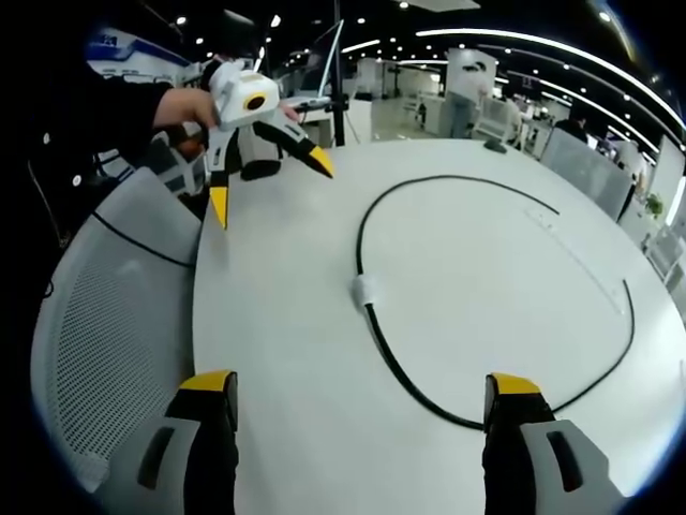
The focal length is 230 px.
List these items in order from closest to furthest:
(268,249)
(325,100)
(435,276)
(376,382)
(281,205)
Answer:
1. (376,382)
2. (435,276)
3. (268,249)
4. (281,205)
5. (325,100)

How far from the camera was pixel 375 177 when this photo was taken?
0.44m

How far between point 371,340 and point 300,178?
14.73 inches

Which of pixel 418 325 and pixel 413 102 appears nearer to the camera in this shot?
pixel 418 325

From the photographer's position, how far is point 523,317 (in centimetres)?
20.6

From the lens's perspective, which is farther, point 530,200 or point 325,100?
point 325,100

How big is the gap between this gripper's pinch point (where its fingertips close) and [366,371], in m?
0.06

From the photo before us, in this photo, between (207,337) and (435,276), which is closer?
(207,337)

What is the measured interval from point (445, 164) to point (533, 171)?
438 mm

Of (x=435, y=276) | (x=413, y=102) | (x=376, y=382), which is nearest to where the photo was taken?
(x=376, y=382)

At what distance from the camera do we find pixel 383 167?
1.562 ft

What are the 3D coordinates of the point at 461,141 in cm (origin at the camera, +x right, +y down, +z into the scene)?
(43.3, -49.2, 72.0)

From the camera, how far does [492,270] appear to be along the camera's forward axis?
25.7 centimetres

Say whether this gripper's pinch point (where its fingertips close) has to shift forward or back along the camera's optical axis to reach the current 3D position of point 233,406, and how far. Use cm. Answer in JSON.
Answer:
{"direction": "back", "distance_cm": 4.5}

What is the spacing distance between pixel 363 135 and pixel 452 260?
6.299 ft

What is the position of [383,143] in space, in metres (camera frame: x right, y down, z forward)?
(0.098, -0.377, 0.621)

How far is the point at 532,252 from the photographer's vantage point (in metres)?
0.28

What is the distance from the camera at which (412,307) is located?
0.742 feet

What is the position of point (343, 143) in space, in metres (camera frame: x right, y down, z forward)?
(-0.027, -0.442, 0.733)

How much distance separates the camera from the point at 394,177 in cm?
44.0

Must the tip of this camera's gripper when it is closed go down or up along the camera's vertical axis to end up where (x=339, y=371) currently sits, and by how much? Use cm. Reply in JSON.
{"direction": "down", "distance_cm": 2.9}

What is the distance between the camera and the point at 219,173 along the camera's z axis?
0.690ft

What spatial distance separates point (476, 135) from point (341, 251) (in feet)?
9.97

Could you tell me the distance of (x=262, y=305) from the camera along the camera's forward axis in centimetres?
23.1

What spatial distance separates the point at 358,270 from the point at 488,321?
0.16 m

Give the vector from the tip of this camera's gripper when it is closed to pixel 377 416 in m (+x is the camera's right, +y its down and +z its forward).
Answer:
(0.017, 0.059, 0.027)

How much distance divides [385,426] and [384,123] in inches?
174.17
